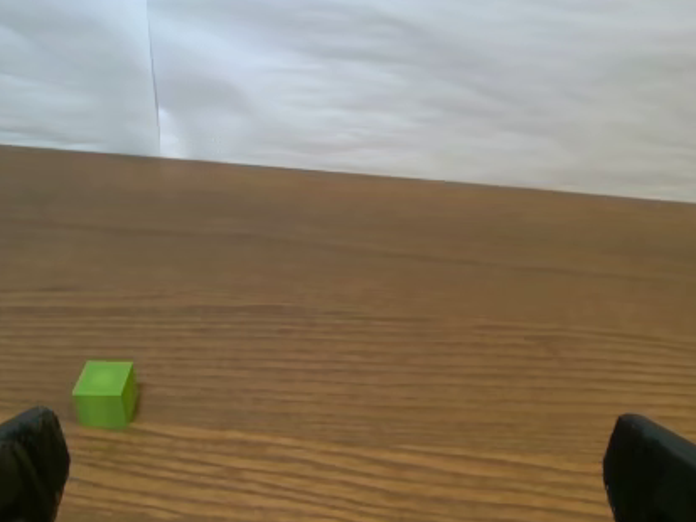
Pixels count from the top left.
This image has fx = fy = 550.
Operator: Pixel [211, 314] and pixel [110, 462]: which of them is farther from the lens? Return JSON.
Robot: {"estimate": "pixel [211, 314]"}
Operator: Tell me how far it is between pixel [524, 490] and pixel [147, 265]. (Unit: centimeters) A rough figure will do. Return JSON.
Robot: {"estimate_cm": 32}
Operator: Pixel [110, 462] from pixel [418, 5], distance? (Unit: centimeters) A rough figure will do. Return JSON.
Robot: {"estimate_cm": 48}
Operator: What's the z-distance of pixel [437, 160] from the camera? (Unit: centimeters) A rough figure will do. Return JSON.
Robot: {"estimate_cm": 63}
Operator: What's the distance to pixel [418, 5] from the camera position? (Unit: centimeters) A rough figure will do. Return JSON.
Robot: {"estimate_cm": 55}
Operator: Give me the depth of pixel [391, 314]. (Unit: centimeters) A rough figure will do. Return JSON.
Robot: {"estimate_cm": 42}
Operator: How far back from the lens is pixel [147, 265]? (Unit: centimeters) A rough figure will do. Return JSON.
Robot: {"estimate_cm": 45}
